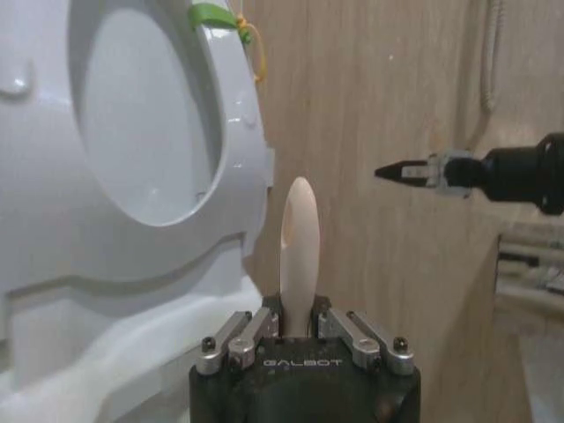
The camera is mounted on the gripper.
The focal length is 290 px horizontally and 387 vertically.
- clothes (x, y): not found
- estimated depth of the pale handle: 6.6 inches
- the surface at (411, 99) camera depth: 26.2 inches
- true distance the surface at (94, 141) to the surface at (98, 312): 6.6 inches
